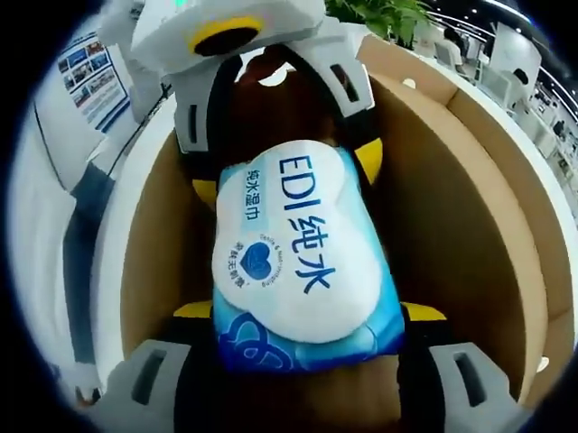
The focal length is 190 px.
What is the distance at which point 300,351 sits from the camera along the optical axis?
0.206ft

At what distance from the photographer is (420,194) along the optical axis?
0.09 metres

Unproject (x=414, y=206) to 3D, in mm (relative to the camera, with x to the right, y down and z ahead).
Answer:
(68, -8, 102)

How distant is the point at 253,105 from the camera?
152 millimetres

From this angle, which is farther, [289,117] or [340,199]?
[289,117]

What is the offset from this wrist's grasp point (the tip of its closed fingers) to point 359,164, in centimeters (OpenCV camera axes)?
(3.0, -9.5, 0.1)

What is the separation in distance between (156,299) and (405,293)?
0.518 feet

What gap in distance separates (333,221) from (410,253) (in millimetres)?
64

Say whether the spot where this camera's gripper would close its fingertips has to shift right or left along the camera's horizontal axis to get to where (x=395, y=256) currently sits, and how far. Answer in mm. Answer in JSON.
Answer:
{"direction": "right", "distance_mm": 59}

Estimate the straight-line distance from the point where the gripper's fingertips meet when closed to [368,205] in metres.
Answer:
0.09

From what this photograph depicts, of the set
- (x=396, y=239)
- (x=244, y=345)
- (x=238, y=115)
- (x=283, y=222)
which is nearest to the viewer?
(x=244, y=345)

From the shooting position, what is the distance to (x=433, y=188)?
0.08 metres

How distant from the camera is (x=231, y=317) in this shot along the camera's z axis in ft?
0.24

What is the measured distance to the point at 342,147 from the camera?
12.2cm

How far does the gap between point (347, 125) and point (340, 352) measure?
124mm

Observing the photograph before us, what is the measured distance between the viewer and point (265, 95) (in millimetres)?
146

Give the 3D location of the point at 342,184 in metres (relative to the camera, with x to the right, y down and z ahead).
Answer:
(0.023, -0.019, 0.102)

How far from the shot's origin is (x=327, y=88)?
9.4 centimetres

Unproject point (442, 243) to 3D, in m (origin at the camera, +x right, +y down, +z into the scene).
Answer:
(0.073, 0.012, 0.079)

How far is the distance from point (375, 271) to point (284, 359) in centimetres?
5.5

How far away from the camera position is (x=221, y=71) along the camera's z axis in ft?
0.25

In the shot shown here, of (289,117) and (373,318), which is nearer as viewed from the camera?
(373,318)

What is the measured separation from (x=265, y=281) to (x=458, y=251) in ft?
0.30

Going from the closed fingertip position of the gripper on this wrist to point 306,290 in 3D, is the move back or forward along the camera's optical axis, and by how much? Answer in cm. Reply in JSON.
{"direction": "back", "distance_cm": 5.2}

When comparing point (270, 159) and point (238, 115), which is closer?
point (270, 159)

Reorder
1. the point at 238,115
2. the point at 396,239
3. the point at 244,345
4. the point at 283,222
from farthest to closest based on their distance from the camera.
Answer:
the point at 238,115
the point at 396,239
the point at 283,222
the point at 244,345

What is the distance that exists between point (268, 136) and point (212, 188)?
0.09 m
